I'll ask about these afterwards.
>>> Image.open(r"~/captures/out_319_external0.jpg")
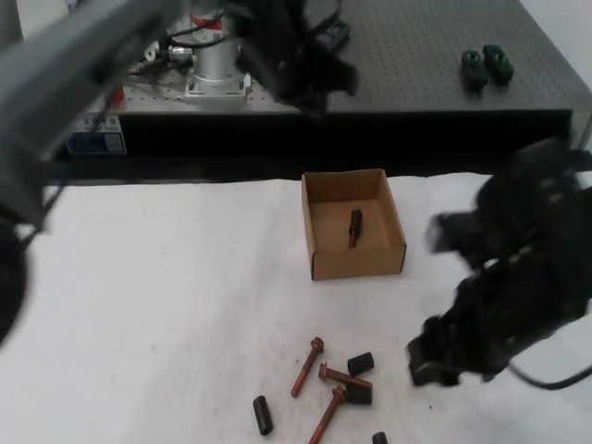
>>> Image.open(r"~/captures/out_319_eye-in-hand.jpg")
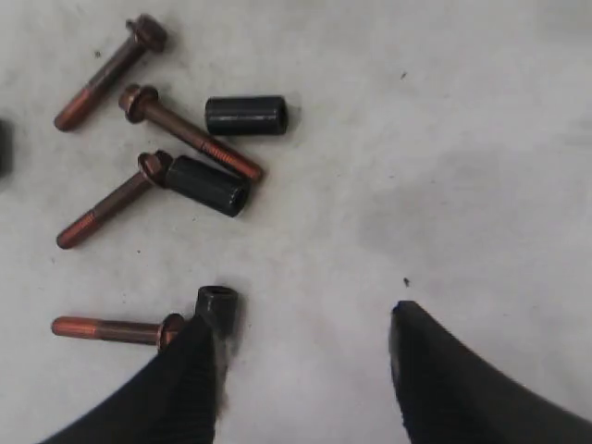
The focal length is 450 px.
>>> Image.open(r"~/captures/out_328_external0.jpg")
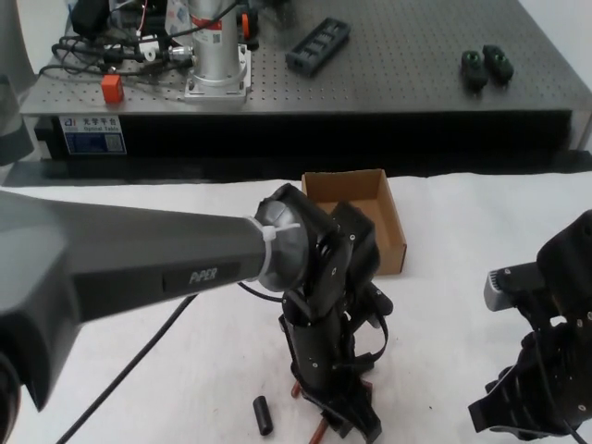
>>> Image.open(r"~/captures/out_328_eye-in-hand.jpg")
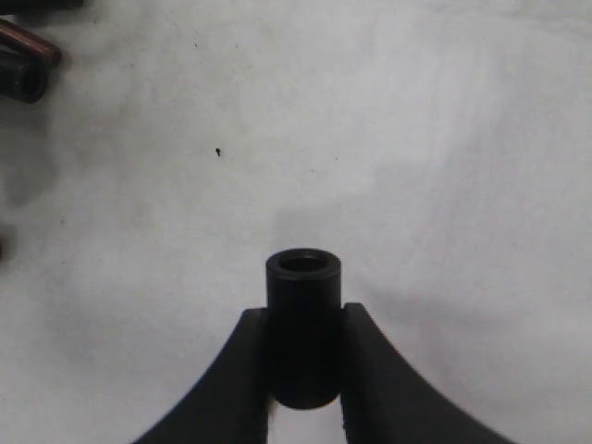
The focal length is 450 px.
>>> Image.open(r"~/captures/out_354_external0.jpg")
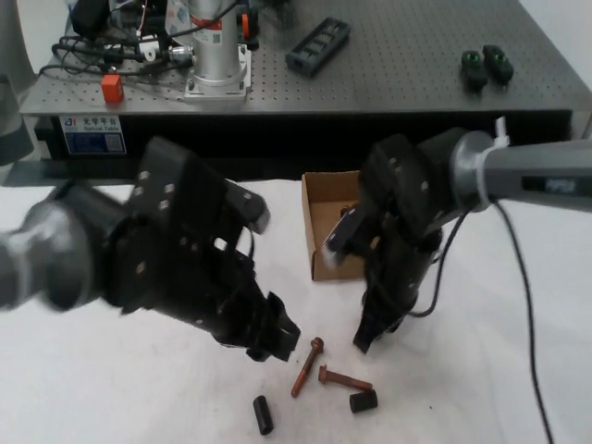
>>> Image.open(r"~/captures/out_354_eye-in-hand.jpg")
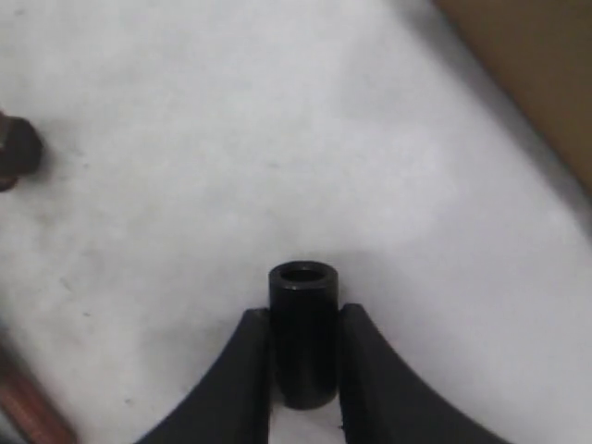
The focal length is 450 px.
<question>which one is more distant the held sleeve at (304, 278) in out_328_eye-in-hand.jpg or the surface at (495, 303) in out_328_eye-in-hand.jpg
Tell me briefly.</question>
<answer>The surface at (495, 303) in out_328_eye-in-hand.jpg, by depth.</answer>
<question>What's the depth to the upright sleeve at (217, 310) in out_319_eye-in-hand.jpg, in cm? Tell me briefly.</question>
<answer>About 19.0 centimeters from the camera.</answer>
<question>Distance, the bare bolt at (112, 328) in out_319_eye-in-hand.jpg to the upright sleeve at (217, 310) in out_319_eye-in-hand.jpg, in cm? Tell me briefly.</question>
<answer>Close to 5.2 centimeters.</answer>
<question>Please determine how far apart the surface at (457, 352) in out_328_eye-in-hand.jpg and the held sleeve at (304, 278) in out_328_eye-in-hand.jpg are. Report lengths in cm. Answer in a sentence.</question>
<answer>That's roughly 10.8 centimeters.</answer>
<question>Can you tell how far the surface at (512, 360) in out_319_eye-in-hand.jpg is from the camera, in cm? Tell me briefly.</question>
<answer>17.9 centimeters.</answer>
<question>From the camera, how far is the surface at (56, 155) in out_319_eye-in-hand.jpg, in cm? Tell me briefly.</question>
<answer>21.4 centimeters from the camera.</answer>
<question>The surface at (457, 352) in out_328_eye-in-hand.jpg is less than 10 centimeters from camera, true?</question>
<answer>No</answer>
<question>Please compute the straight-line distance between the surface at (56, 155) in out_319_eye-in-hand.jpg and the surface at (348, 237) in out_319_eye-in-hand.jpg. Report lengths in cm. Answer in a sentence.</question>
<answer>My estimate is 14.2 centimeters.</answer>
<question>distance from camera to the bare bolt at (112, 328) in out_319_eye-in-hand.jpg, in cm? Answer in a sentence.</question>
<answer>It's 20.3 centimeters away.</answer>
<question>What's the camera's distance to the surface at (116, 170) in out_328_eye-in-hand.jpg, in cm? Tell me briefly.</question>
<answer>Roughly 18.7 centimeters.</answer>
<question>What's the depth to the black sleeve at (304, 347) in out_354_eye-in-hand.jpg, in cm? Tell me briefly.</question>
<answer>10.7 centimeters.</answer>
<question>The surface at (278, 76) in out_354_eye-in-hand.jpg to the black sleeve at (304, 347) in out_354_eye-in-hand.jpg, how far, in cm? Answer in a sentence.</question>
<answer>The distance is about 6.7 centimeters.</answer>
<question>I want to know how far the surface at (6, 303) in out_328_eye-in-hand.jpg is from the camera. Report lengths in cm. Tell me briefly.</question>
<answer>19.1 centimeters.</answer>
